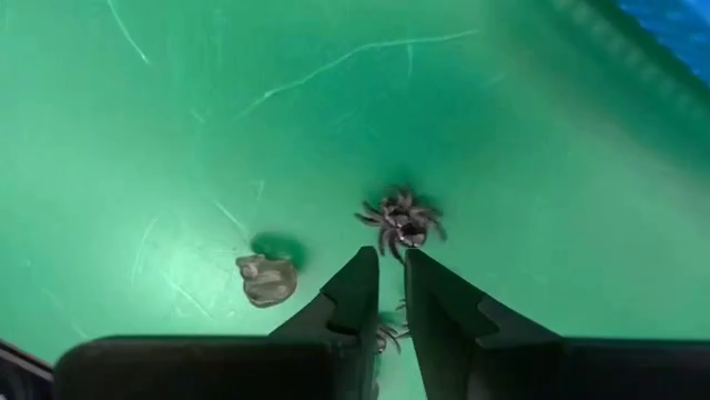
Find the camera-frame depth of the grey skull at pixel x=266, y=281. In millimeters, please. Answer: 133 millimeters.
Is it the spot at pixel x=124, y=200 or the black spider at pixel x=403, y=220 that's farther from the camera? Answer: The spot at pixel x=124, y=200.
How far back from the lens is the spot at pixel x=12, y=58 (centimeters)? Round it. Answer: 13 centimeters.
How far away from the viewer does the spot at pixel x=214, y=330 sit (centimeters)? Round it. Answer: 16 centimeters.
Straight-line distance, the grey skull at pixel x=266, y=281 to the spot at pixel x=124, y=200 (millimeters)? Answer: 67 millimeters.
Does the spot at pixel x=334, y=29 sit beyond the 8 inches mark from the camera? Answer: No.
